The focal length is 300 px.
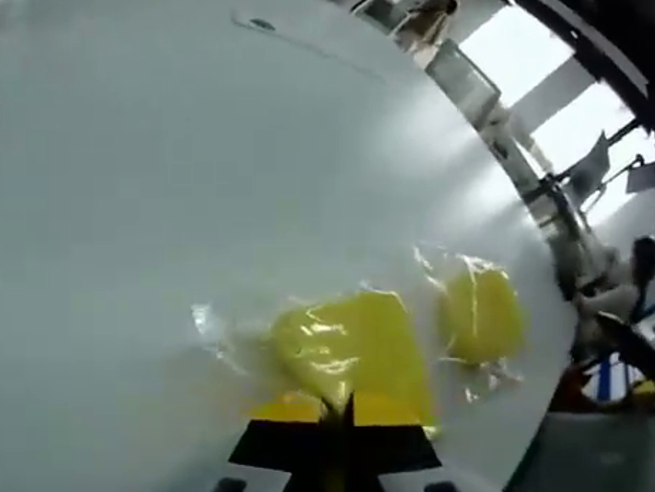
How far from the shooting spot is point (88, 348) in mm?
88

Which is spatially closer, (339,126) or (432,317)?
(432,317)

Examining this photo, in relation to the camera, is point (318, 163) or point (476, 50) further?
point (476, 50)

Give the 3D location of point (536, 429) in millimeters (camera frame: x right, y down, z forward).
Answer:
(237, 211, 235)

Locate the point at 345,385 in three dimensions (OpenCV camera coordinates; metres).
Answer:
(0.006, 0.050, 0.099)

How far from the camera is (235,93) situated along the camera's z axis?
0.693 ft

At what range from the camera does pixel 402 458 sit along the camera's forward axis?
0.061 meters

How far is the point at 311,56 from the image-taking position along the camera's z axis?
32.9 cm

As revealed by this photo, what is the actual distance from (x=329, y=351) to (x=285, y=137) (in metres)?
0.169

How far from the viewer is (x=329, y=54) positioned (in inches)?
14.47

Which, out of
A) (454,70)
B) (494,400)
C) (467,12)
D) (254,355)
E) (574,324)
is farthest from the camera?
(467,12)

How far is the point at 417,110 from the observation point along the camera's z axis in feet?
1.498

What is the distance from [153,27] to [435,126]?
44.9cm

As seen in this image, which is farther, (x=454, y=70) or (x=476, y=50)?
(x=476, y=50)

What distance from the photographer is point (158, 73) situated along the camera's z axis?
174 millimetres

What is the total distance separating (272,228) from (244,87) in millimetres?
136

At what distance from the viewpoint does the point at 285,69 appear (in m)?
0.274

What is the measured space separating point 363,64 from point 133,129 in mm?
403

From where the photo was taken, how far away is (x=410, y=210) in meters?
0.272

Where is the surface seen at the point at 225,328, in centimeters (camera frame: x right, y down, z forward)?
(-4.7, 3.8, 12.9)

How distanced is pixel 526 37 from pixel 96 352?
492.4cm

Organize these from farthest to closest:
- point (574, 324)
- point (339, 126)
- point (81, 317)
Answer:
point (574, 324), point (339, 126), point (81, 317)

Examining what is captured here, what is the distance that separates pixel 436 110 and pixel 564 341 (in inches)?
20.62
